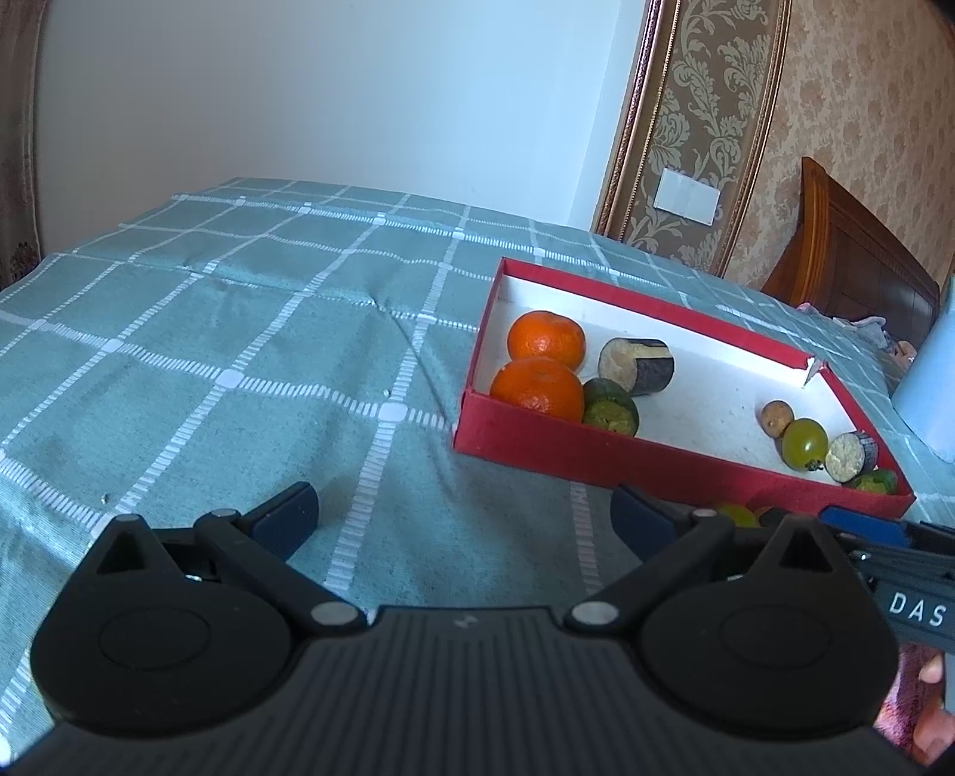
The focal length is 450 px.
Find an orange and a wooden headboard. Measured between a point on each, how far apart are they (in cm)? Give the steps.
Orange: pixel (542, 332), depth ≈ 24.2 cm
Wooden headboard: pixel (821, 262), depth ≈ 88.2 cm
Difference in the image plane ≈ 95.7 cm
Depth difference = 88.2 − 24.2 = 64.0 cm
Distance = √(difference in the image plane² + depth difference²) = √(95.7² + 64.0²) = 115.1 cm
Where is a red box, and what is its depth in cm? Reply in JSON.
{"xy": [727, 362], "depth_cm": 33.4}
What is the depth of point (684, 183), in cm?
78.9
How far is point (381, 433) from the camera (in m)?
0.195
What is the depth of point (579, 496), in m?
0.186
